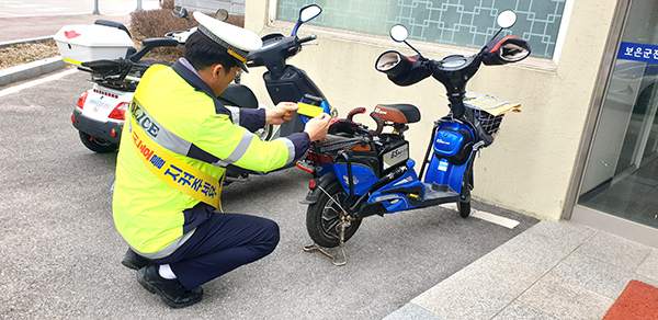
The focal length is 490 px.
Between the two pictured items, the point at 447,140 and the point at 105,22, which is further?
the point at 105,22

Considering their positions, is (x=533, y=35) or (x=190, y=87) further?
(x=533, y=35)

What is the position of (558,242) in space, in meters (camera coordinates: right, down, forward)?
(1.84, 0.66, 3.94)

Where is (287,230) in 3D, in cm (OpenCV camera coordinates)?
(-33, 56, 391)

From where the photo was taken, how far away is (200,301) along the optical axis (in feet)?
9.35

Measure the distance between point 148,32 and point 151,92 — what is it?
34.4ft

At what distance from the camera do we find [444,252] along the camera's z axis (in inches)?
148

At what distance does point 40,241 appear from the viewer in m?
3.33

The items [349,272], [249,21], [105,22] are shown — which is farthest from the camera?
[249,21]

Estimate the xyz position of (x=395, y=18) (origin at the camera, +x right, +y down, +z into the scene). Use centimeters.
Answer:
(71, -153, 529)

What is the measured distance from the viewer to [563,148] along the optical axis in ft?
14.1

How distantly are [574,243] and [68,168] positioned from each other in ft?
14.8

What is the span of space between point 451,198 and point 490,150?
0.98m

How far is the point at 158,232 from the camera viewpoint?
2.46 meters

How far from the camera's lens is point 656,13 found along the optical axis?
12.9 ft

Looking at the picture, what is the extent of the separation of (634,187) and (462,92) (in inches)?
71.8

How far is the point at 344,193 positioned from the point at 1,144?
3741 millimetres

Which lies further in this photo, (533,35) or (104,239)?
(533,35)

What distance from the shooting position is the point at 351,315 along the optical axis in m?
2.86

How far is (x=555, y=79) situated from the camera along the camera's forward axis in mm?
4246

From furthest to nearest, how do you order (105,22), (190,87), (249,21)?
(249,21) > (105,22) > (190,87)

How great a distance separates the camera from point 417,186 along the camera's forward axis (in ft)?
12.3

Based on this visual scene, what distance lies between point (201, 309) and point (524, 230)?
2.83 meters
